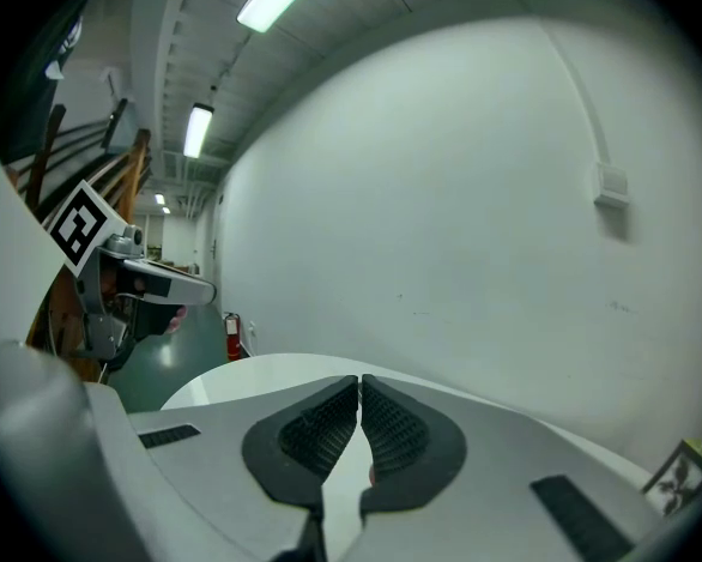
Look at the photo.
**the spot at (267, 171) further from lens than the spot at (498, 193)
Yes or no?**
Yes

**Let me know the depth of the spot at (452, 429).**
0.05 meters

**Along the viewing direction, how far away is the spot at (336, 132)?**
0.77 meters

**What's the depth to the spot at (233, 333)?**
1.55 meters

